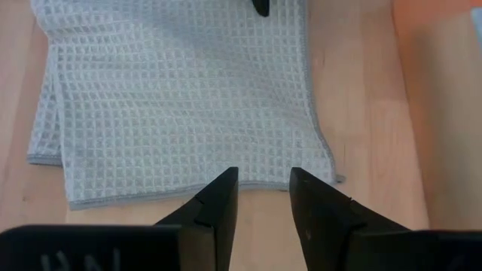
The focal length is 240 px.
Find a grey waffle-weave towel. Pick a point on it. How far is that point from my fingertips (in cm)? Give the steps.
Where the fingertips would meet: at (265, 180), depth ~ 11.0 cm
Grey waffle-weave towel: at (175, 102), depth ~ 19.3 cm
Ahead = object depth - fingertip depth = 19.3 - 11.0 = 8.3 cm
Right of the fingertips ~ -6.4 cm
Down from the fingertips ~ -4.7 cm
Total distance = sqrt(ahead**2 + right**2 + down**2) = sqrt(8.3**2 + (-6.4)**2 + (-4.7)**2) = 11.5 cm
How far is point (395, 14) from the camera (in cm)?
23.1
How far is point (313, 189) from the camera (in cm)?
8.1
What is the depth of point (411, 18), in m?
0.219
